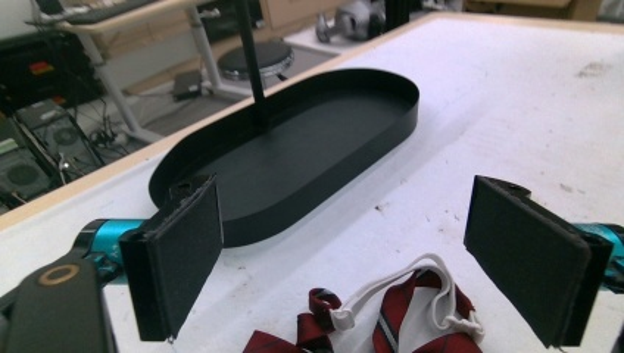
**Point to the white elastic strap, then give the depth in centimetres. If something is missing from the image, reply NOT_FOUND.**
(374, 287), 18.2 cm

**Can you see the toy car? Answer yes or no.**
No

**distance from camera to the spot at pixel (164, 106)?**
Somewhere near 213.5 cm.

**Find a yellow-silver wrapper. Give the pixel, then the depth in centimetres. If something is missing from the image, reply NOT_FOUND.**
NOT_FOUND

